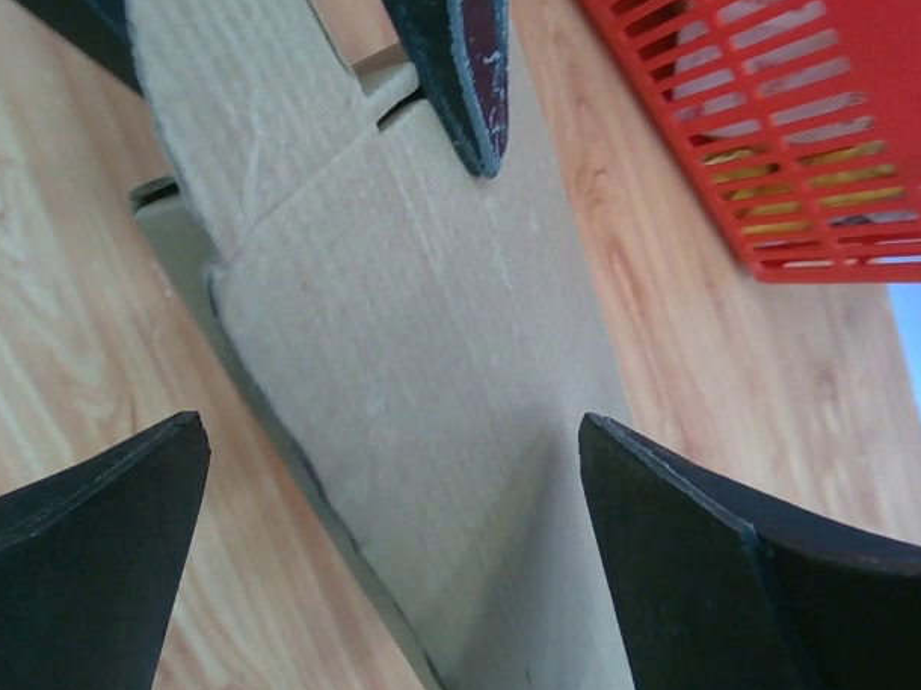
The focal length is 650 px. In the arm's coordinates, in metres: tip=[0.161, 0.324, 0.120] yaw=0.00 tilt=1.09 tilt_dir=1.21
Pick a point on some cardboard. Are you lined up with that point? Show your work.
Cardboard: pixel (378, 275)
Where the gripper would land if lowered straight down: (370, 432)
Gap right in the picture ≈ -0.023 m
Gap up in the picture ≈ 0.026 m
Picture right, in the arm's axes = (cos(yaw), sin(yaw)) = (cos(0.00), sin(0.00)) = (1.000, 0.000)
Picture up, in the arm's axes = (-sin(yaw), cos(yaw)) = (0.000, 1.000)
Move = gap right × picture right + gap up × picture up = -0.023 × (1.000, 0.000) + 0.026 × (0.000, 1.000) = (-0.023, 0.026) m
New position = tip + move = (0.161, 0.324) + (-0.023, 0.026) = (0.138, 0.350) m
Distance to move = √((-0.023)² + 0.026²) = 0.035 m
Lined up (within 0.02 m)? 0.035 ≥ 0.02, so no
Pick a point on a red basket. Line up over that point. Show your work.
Red basket: pixel (844, 107)
Where the gripper would land if lowered straight down: (370, 432)
Gap right in the picture ≈ 0.269 m
Gap up in the picture ≈ 0.151 m
Picture right, in the arm's axes = (cos(yaw), sin(yaw)) = (cos(0.00), sin(0.00)) = (1.000, 0.000)
Picture up, in the arm's axes = (-sin(yaw), cos(yaw)) = (0.000, 1.000)
Move = gap right × picture right + gap up × picture up = 0.269 × (1.000, 0.000) + 0.151 × (0.000, 1.000) = (0.269, 0.151) m
New position = tip + move = (0.161, 0.324) + (0.269, 0.151) = (0.430, 0.475) m
Distance to move = √(0.269² + 0.151²) = 0.308 m
Already lined up (within 0.02 m)? 0.308 ≥ 0.02, so no
